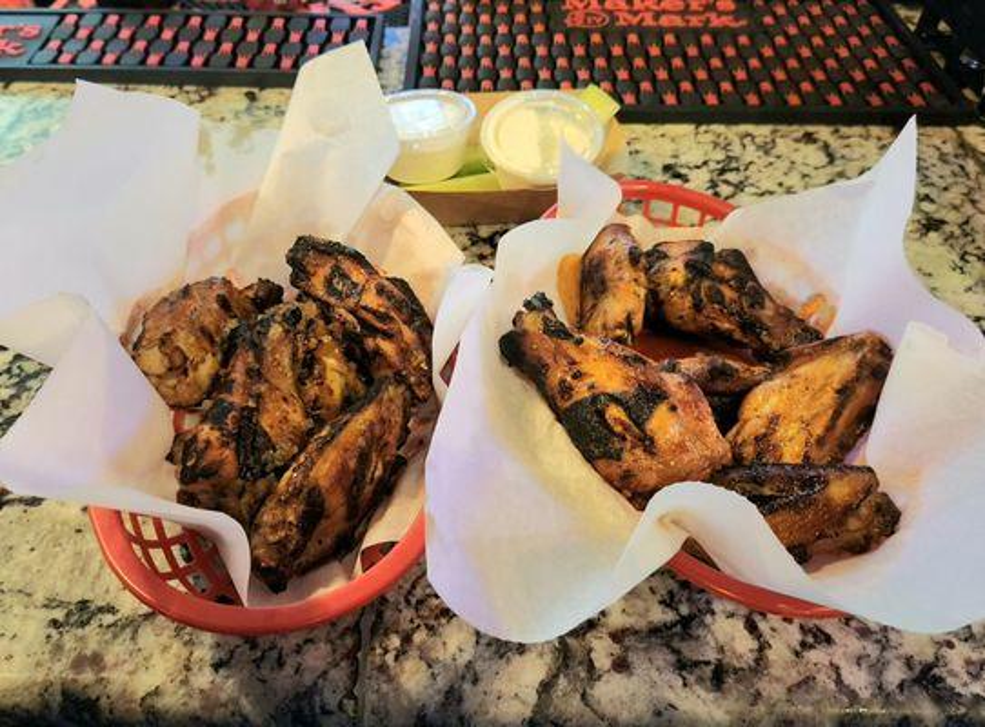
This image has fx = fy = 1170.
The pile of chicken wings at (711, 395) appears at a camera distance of 492mm.
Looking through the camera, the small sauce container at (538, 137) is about 621mm away.
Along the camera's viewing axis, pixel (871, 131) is 699mm out.
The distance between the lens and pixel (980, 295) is 596mm.
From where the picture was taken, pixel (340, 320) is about 512mm away.
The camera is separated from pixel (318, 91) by 545mm.
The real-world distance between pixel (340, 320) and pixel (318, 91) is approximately 114mm.
